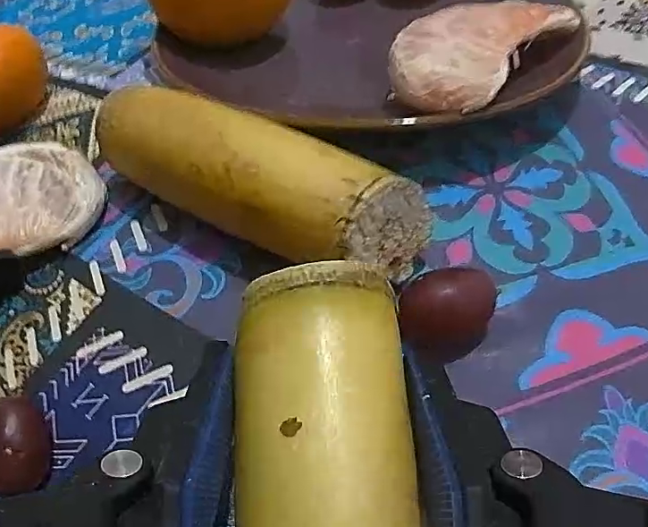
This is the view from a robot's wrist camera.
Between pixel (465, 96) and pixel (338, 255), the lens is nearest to pixel (338, 255).
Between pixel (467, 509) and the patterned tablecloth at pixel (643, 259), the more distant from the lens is the patterned tablecloth at pixel (643, 259).
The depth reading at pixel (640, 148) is 7.2 in.
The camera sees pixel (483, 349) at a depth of 5.6 in.
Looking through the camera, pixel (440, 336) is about 5.4 in away.
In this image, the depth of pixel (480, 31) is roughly 7.2 in.
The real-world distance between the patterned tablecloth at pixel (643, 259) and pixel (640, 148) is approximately 2.2 in.
